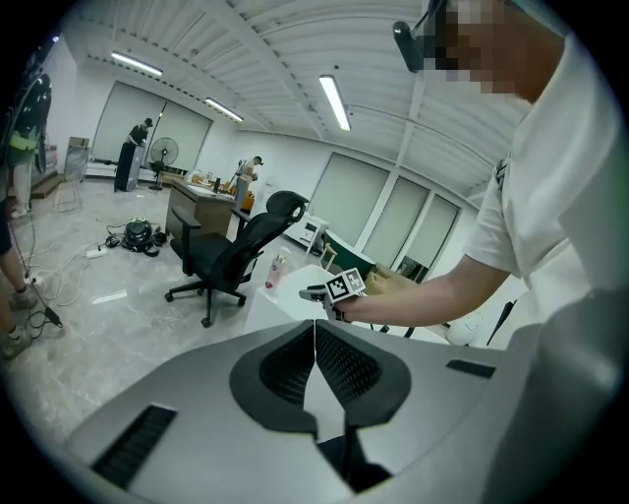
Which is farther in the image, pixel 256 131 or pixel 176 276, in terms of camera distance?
pixel 256 131

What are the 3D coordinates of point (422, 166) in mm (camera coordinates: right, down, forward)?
(2378, -1840, 2589)

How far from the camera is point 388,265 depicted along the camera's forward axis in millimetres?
3301

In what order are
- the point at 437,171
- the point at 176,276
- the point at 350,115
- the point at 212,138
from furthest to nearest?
the point at 212,138 > the point at 437,171 > the point at 350,115 > the point at 176,276

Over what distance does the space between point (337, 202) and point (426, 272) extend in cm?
271.0

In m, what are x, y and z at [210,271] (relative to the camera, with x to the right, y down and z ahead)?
(-0.613, 0.124, 0.777)

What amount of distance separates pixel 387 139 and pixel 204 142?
5.332 meters

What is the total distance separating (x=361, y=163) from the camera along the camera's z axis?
321.0cm

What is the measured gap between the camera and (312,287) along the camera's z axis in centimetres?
47.5

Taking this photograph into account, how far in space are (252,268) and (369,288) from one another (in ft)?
5.545

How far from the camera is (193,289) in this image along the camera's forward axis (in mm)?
1079

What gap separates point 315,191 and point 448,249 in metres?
3.485

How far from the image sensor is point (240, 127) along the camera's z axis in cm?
411.2

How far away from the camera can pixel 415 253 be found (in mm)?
3016

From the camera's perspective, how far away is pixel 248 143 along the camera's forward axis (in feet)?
13.779

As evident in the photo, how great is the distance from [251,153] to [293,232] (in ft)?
10.882

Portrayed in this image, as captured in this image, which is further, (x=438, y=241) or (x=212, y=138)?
(x=212, y=138)

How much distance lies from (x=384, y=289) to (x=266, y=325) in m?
1.783

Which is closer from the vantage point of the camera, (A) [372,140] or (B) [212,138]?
(A) [372,140]

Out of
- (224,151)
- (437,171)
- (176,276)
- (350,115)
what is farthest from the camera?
(224,151)

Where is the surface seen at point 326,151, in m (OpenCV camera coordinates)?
(0.332, -2.571, 3.420)

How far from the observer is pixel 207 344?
76.7cm

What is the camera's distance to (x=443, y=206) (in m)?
2.655
